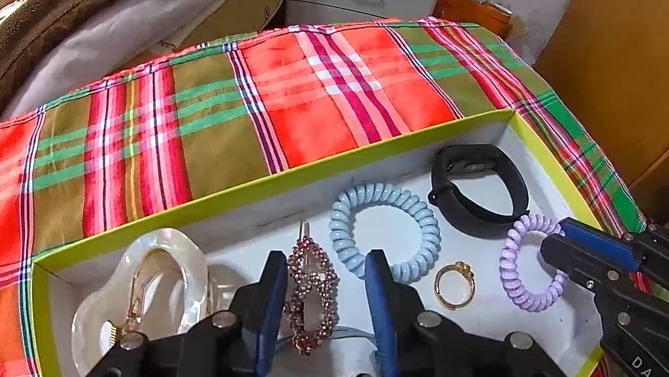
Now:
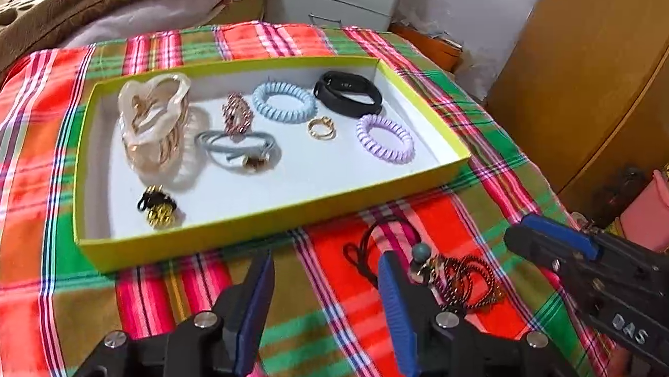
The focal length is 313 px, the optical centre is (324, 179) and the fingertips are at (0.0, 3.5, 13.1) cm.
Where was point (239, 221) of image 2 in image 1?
out of view
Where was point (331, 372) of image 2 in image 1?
out of view
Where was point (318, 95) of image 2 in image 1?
[437, 202]
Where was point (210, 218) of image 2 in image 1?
out of view
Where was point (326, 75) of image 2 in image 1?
[443, 156]
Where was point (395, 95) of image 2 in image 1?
[532, 169]
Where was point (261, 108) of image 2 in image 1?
[348, 258]
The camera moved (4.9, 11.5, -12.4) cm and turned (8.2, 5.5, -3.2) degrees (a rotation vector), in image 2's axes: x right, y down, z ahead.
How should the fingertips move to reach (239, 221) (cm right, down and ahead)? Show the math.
Same point in image 1: out of view, so can't triangulate
Depth by eye ~ 15.5 cm
Right of the camera ~ -4.4 cm
Down from the camera ~ 2.1 cm
Offset = (right, down, depth) - fingertips = (-4.4, 2.1, 15.5) - (0.0, 3.5, 13.1) = (-4.4, -1.4, 2.4) cm
Would the fingertips close on that exact spot? no
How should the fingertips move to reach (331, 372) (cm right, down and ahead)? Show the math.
Same point in image 1: out of view, so can't triangulate
Depth by eye ~ 14.0 cm
Right of the camera ~ 0.4 cm
Down from the camera ~ 10.0 cm
Offset = (right, down, depth) - fingertips = (0.4, 10.0, 14.0) - (0.0, 3.5, 13.1) = (0.4, 6.5, 0.9) cm
Would the fingertips close on that exact spot? no
